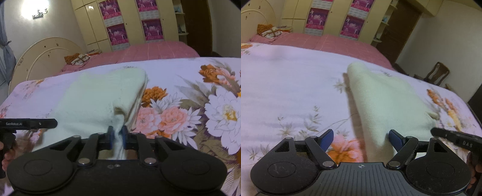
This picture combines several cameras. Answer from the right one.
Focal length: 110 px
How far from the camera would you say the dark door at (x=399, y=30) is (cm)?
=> 252.3 cm
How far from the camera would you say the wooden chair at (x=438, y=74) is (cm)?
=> 198.9 cm
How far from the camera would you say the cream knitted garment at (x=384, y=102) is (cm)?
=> 18.6 cm
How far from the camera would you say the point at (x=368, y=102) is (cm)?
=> 17.4 cm
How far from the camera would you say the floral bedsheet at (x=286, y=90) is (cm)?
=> 16.4 cm
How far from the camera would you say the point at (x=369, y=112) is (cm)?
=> 16.2 cm
